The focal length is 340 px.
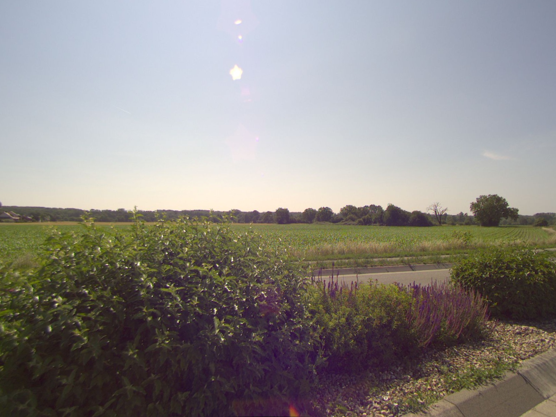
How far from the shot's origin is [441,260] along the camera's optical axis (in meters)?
11.9

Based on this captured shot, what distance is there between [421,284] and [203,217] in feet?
22.3

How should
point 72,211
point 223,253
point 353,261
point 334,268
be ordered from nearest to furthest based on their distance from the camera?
point 72,211 < point 223,253 < point 334,268 < point 353,261

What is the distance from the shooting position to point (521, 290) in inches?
198

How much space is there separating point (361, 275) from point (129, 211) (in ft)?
26.1

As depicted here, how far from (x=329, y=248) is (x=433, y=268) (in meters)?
5.28

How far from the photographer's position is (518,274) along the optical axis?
202 inches

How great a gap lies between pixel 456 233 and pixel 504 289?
18.3 metres

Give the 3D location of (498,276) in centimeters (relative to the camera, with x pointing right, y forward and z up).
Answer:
(327, 518, -97)

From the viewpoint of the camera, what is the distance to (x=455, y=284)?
5034 mm

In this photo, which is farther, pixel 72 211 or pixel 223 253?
pixel 223 253

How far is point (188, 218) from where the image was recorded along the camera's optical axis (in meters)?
2.45

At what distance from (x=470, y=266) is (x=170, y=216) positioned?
16.4 ft

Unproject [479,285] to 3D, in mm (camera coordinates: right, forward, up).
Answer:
(3084, 5347, -1132)

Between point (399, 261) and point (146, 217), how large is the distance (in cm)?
1027

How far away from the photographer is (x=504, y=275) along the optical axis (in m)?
5.17

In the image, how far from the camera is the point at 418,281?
8352 mm

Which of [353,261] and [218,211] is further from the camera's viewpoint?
[353,261]

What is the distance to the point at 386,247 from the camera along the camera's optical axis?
17243 mm

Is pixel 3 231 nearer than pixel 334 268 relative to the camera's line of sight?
No

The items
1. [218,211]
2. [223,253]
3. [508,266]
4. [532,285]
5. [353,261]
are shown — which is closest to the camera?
[223,253]

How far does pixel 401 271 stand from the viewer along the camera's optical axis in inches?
399

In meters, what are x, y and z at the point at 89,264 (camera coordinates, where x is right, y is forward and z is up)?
(-6.29, 11.24, -1.80)
